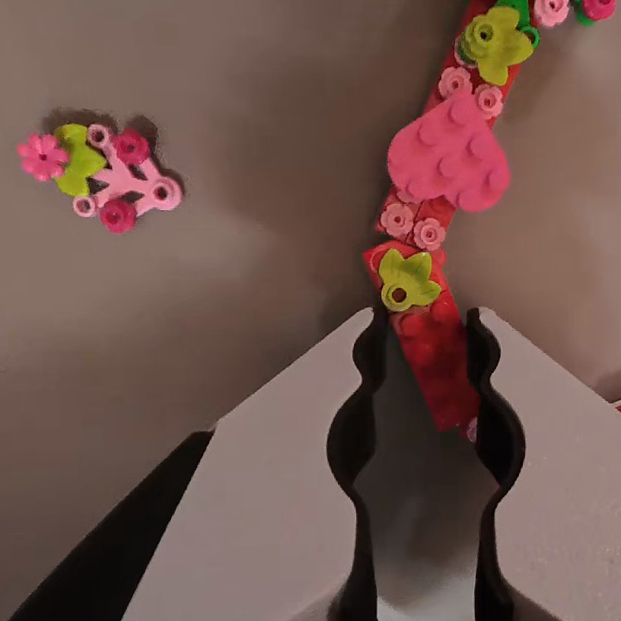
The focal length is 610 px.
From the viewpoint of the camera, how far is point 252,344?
0.164m

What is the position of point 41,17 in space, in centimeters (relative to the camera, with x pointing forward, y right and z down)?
(16.0, -5.6, -6.4)

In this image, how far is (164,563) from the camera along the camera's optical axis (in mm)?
77

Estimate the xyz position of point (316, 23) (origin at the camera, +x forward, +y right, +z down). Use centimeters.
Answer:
(15.2, 0.4, -6.5)

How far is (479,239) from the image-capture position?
0.153 metres

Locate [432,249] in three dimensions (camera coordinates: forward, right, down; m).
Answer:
(0.143, 0.030, -0.013)

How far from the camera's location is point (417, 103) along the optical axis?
0.497 ft

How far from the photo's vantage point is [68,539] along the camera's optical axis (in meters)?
0.176

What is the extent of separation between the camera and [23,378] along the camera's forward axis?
0.562 ft

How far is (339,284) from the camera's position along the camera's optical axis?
0.522ft

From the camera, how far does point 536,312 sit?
154 millimetres

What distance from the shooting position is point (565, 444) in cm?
8.5
